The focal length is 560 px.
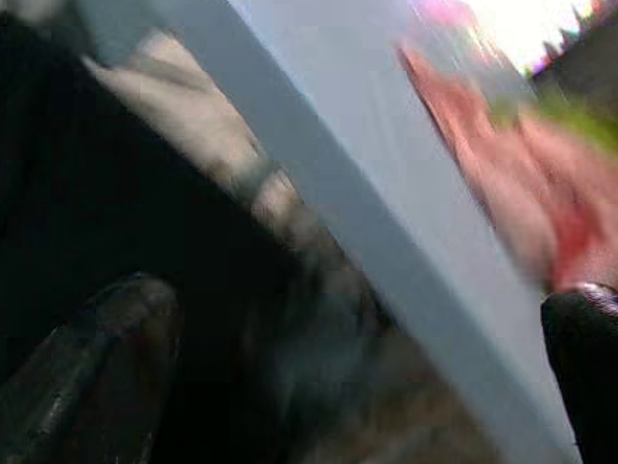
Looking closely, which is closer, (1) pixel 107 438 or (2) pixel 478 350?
(1) pixel 107 438

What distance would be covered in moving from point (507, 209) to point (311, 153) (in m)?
0.18

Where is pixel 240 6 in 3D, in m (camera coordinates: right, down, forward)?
(-0.039, -0.129, 0.329)

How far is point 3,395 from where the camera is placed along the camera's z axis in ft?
0.21

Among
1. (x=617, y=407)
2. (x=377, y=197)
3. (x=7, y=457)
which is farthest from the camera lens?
(x=377, y=197)

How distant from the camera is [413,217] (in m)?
0.35

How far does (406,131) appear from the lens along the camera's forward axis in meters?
0.41

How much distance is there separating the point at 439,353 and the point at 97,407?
1.022ft

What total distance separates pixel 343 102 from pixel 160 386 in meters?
0.29

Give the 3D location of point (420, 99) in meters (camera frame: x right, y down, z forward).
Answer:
(0.093, -0.111, 0.475)

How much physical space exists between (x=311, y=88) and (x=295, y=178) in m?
0.05

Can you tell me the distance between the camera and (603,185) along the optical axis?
442mm

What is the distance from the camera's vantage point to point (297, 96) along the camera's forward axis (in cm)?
32.9

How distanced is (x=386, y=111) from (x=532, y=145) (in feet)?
0.50

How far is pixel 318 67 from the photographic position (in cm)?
36.1

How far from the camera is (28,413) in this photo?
2.37 inches

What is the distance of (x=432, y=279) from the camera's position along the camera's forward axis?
0.34 metres

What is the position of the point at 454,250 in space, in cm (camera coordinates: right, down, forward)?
(9.6, 1.3, 36.8)

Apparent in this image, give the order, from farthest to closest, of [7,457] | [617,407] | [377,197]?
[377,197]
[617,407]
[7,457]

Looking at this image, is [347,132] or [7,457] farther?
[347,132]

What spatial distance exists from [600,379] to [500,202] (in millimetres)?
373

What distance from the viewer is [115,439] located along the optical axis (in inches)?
2.85

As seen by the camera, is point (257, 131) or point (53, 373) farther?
point (257, 131)
